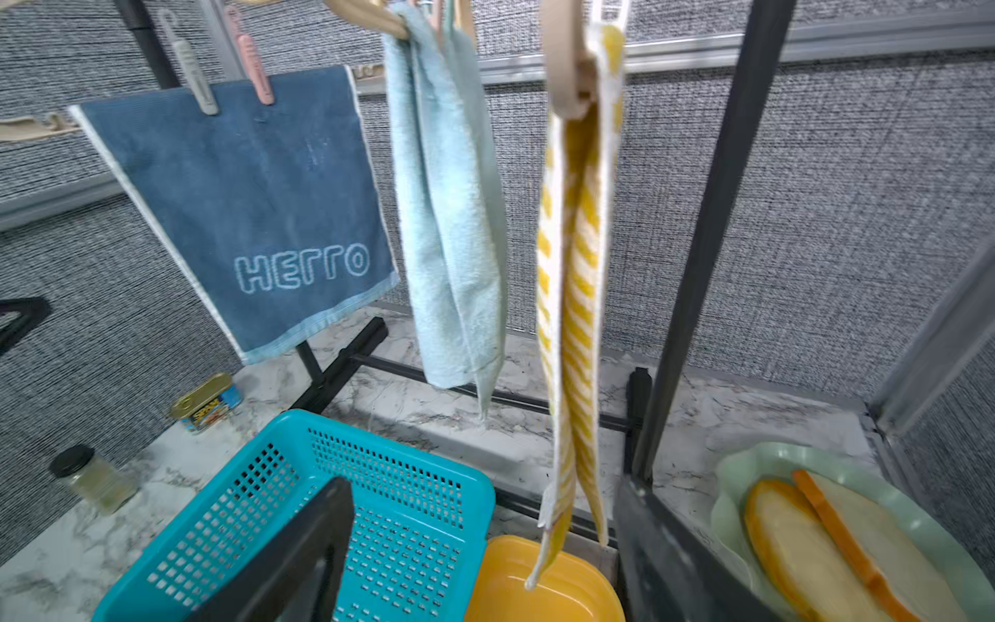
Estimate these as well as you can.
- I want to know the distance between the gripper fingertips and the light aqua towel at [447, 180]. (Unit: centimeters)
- The gap is 18.4 cm.
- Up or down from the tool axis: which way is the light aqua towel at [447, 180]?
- Go up.
